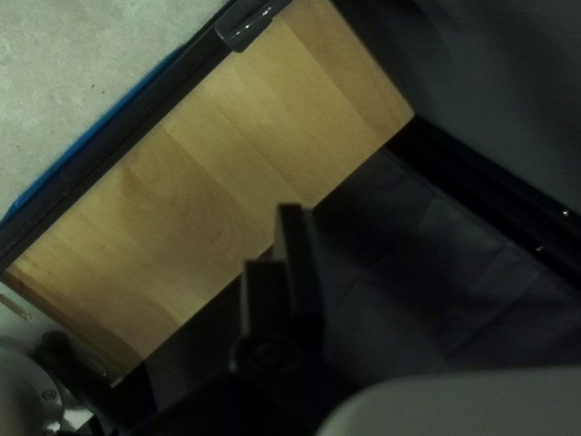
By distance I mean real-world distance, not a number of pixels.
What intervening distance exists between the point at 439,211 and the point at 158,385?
334 millimetres

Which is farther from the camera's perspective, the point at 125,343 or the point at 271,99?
the point at 125,343

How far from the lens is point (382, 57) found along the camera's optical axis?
785mm

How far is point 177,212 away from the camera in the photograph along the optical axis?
0.495 m

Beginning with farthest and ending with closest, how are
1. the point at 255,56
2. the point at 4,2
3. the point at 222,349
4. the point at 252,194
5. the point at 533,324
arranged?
the point at 222,349
the point at 533,324
the point at 252,194
the point at 255,56
the point at 4,2

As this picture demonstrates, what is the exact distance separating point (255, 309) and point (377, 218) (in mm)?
677

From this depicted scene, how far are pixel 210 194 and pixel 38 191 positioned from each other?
120 millimetres

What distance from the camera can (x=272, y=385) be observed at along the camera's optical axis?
0.101 m

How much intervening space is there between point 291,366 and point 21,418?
0.390 m

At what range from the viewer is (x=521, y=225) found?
2.145 ft

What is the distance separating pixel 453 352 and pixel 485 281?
72mm

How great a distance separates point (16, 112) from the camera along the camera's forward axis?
42.6cm

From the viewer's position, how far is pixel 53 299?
0.491 metres

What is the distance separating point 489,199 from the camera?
2.299ft

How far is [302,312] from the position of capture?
0.370 ft

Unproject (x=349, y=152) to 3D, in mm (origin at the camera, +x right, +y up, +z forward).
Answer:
(42, 48, 521)

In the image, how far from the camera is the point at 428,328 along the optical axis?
655 millimetres

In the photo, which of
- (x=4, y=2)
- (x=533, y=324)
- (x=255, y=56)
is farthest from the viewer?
(x=533, y=324)

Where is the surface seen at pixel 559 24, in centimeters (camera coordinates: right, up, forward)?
(16.0, 11.7, 44.2)

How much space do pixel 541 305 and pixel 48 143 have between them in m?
0.406

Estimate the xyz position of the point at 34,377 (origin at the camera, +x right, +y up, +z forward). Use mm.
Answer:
(-184, -115, 485)

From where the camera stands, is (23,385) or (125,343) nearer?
(23,385)

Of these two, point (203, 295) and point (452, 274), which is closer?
point (203, 295)
